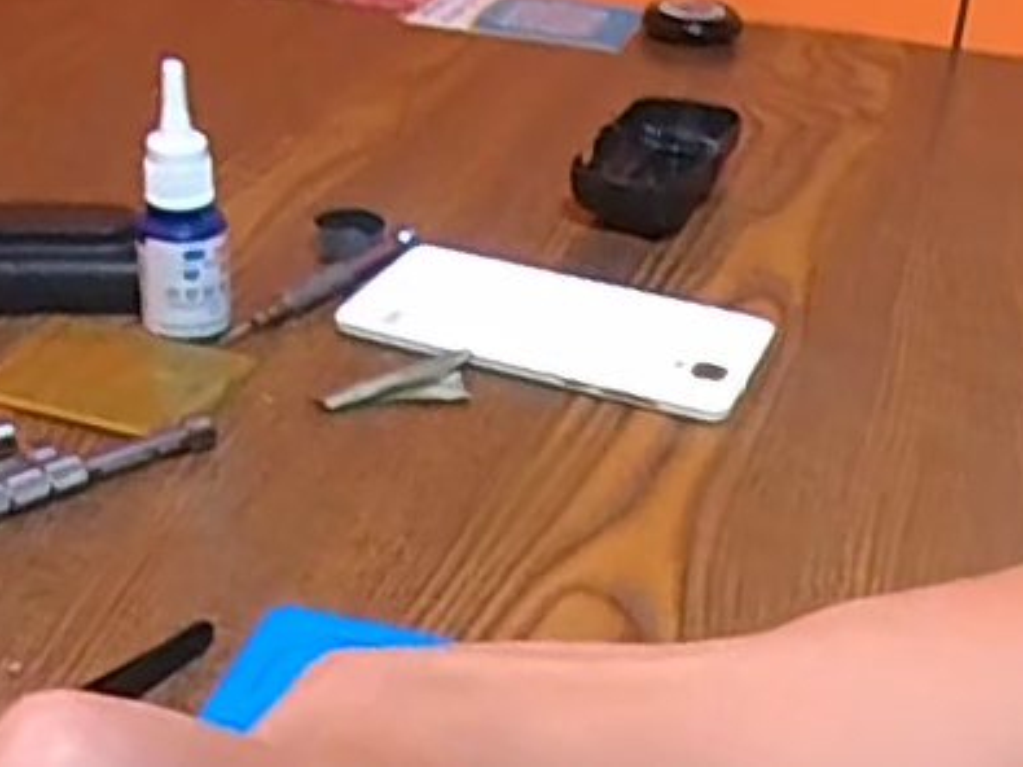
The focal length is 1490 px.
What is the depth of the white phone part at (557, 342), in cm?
53.1
